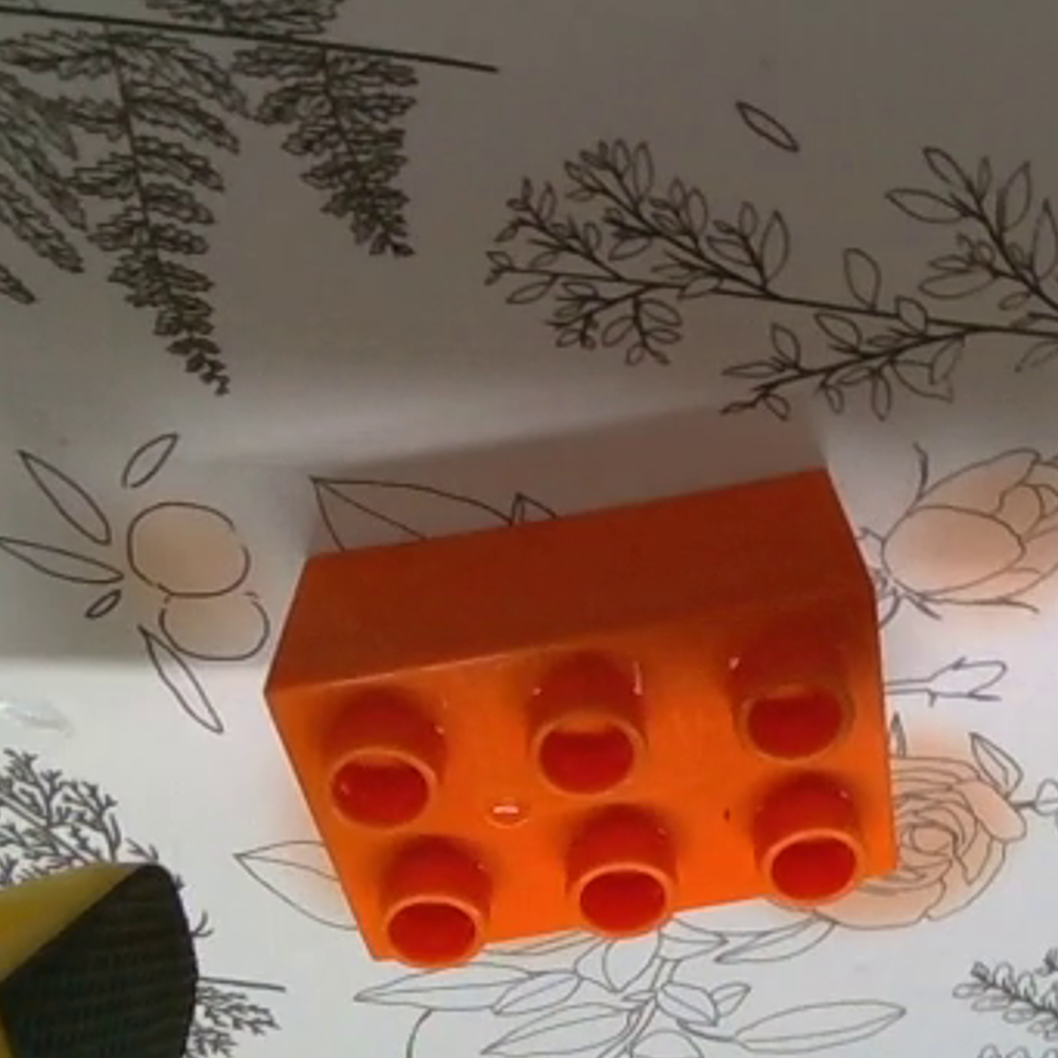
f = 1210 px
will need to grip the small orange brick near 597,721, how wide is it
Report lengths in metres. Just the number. 0.046
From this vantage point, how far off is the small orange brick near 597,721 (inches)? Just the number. 3.6
